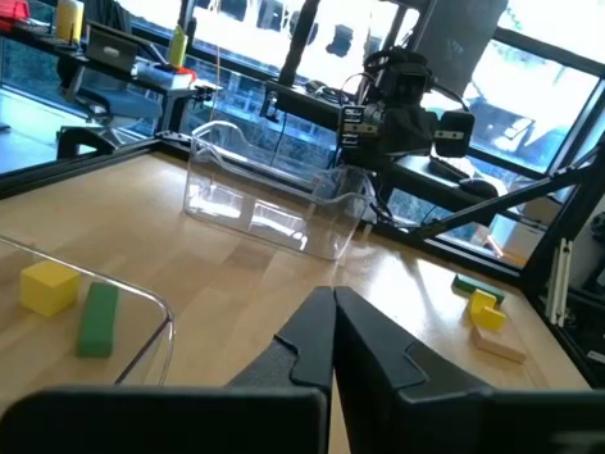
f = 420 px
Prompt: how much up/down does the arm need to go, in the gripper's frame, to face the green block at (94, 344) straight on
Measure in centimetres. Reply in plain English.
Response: Relative to where the jaws point in the wrist view, the green block at (94, 344) is 12.5 cm down.

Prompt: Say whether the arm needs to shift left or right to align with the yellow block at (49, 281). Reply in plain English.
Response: Relative to my fingers, the yellow block at (49, 281) is on my left.

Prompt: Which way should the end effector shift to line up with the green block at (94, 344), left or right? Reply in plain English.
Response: To line up with the green block at (94, 344), the gripper must shift left.

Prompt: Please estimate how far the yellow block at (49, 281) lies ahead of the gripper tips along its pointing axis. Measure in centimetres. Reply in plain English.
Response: For the fingertips to be even with the yellow block at (49, 281), the arm must advance 19.9 cm.

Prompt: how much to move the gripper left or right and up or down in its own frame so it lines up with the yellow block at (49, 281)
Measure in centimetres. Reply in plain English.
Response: The in-plane displacement from the gripper axis to the yellow block at (49, 281) amounts to 20.6 cm left and 9.2 cm down.

